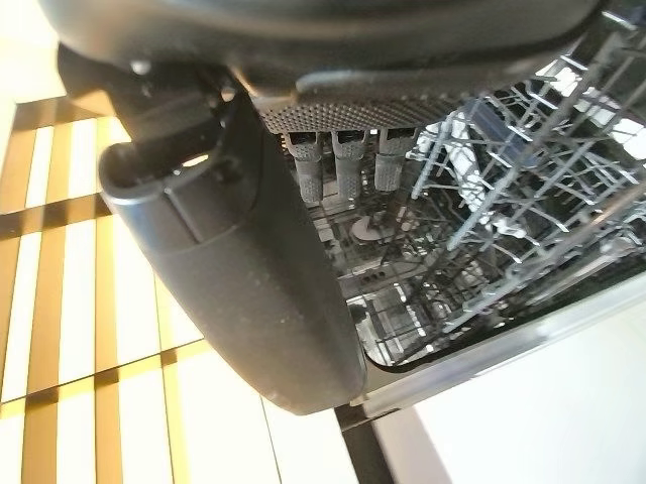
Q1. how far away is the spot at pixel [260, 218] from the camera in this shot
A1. Roughly 5 cm from the viewpoint.

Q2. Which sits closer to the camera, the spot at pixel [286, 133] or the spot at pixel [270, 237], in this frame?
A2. The spot at pixel [270, 237] is nearer.

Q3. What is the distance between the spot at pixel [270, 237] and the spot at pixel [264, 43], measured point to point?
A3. My estimate is 3 cm.

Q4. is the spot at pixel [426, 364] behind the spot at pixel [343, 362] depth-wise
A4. yep

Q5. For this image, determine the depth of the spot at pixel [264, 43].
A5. Roughly 4 cm.

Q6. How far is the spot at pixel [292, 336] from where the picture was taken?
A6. It's 7 cm away.

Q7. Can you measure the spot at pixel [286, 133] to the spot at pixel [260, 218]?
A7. About 6 cm, straight-line.

